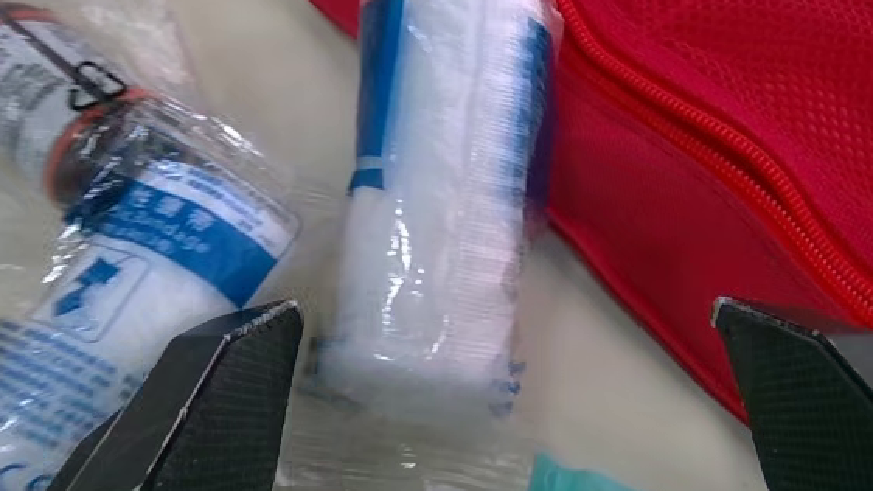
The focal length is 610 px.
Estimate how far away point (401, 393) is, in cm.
10.2
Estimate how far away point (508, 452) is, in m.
0.12
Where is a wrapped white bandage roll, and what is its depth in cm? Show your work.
Position in the image: (449, 179)
Opposite edges: (357, 173), (523, 192)
Apparent size = √((523 − 357)² + (192 − 173)²) = 167 px
True size ≈ 3.1 cm
Distance = focal length × true size ÷ apparent size = 610 × 3.1 ÷ 167 = 11.3 cm
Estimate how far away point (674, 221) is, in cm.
12.5
